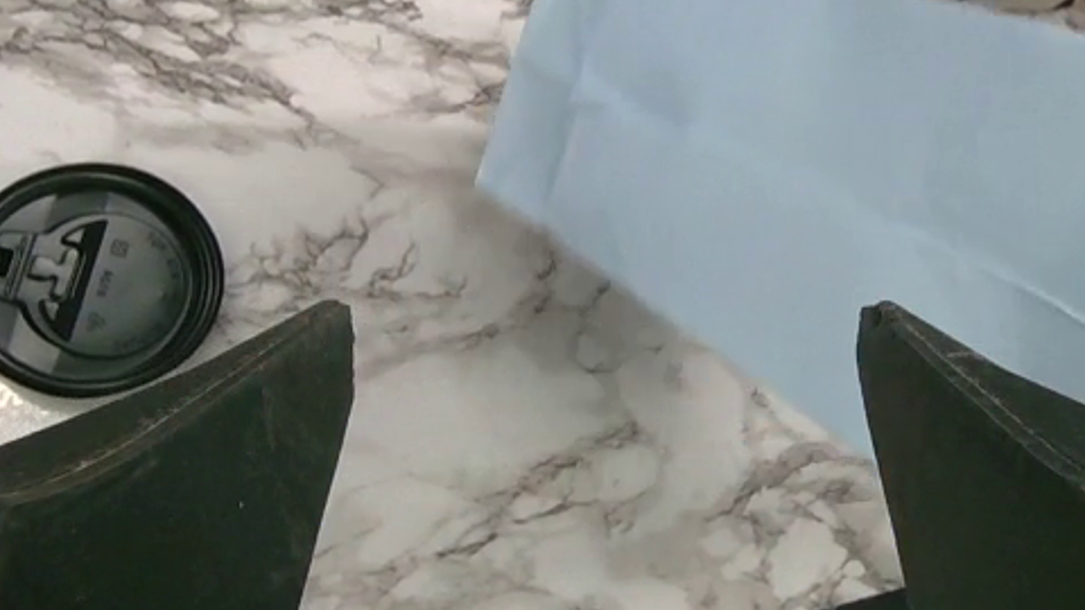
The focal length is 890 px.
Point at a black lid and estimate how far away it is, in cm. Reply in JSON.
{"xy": [87, 274], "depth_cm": 35.0}
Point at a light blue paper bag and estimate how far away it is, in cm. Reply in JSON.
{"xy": [1068, 258], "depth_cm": 18.9}
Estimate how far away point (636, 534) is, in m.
0.47
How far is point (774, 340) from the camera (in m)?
0.24
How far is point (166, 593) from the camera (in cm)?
9.0
